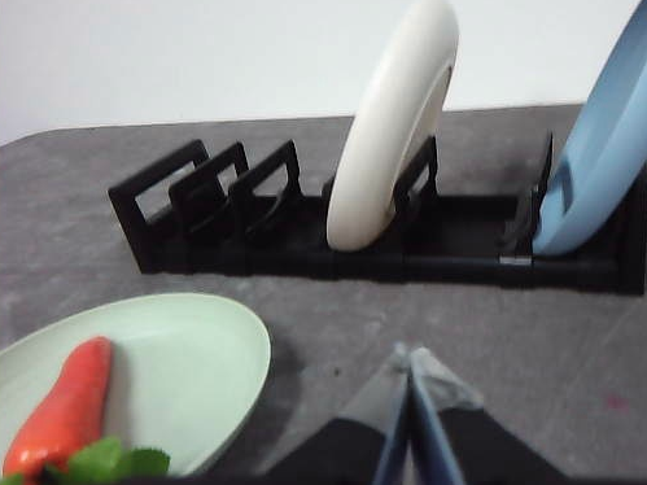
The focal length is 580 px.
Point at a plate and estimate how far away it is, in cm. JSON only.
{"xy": [402, 104], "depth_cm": 34.4}
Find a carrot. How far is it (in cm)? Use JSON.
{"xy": [65, 422], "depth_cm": 29.4}
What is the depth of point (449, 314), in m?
0.391
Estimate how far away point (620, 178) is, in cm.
31.4
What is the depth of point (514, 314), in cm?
38.2
